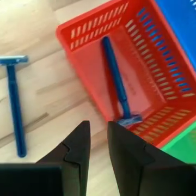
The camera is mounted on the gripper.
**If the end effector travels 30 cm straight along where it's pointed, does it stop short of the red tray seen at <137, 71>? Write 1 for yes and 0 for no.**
0

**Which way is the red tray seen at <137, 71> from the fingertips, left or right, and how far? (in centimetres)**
Right: 6.0 cm.

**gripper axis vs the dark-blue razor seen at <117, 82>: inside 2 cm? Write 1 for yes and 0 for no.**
0

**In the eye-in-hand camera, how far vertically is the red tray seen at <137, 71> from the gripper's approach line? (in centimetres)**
Up: 1.1 cm.

